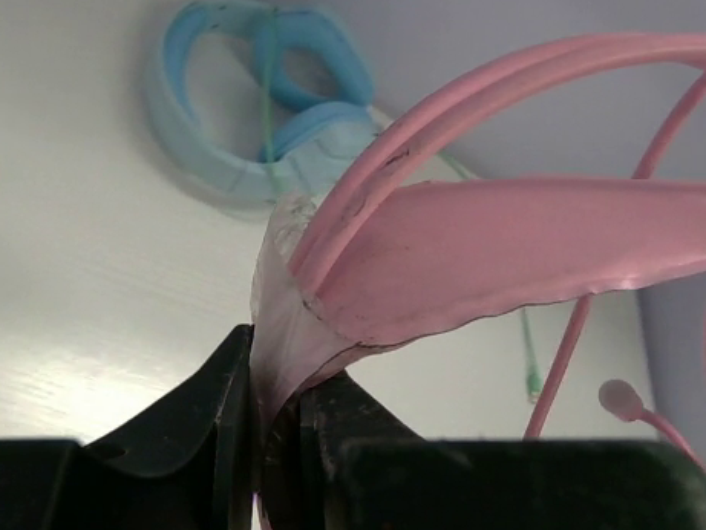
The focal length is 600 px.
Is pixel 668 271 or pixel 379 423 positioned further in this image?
pixel 668 271

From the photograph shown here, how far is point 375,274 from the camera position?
11.4 centimetres

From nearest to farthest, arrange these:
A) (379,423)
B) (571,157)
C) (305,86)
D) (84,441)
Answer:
(379,423) → (84,441) → (305,86) → (571,157)

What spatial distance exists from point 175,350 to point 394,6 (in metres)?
0.371

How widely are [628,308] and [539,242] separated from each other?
2.896 feet

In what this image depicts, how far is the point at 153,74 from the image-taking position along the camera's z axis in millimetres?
444

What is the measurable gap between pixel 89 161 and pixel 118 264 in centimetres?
8.0

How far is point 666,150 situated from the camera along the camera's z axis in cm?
71.4

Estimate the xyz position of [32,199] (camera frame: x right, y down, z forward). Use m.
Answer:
(-0.215, -0.044, 0.385)

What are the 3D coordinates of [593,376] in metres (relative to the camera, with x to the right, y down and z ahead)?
(0.304, 0.141, 0.784)

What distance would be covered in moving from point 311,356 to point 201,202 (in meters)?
0.393

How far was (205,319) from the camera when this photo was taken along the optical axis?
0.443 m

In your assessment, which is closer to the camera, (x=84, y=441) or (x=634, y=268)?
(x=634, y=268)

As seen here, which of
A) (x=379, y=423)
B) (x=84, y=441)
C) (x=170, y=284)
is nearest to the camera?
(x=379, y=423)

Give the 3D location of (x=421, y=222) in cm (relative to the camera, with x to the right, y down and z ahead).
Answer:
(1.3, -0.8, 12.0)

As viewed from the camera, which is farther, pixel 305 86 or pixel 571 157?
pixel 571 157

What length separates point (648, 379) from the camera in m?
0.883

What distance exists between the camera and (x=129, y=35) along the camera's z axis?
48.1cm

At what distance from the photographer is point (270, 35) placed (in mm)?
515

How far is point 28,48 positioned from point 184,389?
1.385 feet

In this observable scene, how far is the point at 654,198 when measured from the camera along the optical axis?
123 millimetres

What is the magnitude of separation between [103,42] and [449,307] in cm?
45.4

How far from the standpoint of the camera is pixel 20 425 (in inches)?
13.25
